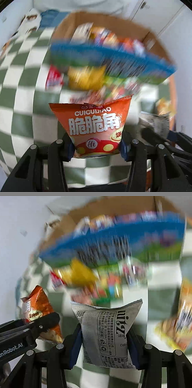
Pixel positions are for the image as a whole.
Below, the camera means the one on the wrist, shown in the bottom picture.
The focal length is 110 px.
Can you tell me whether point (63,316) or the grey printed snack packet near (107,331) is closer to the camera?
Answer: The grey printed snack packet near (107,331).
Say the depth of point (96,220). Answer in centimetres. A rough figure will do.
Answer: Approx. 32 cm.
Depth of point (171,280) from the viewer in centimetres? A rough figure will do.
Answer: Approx. 18 cm.
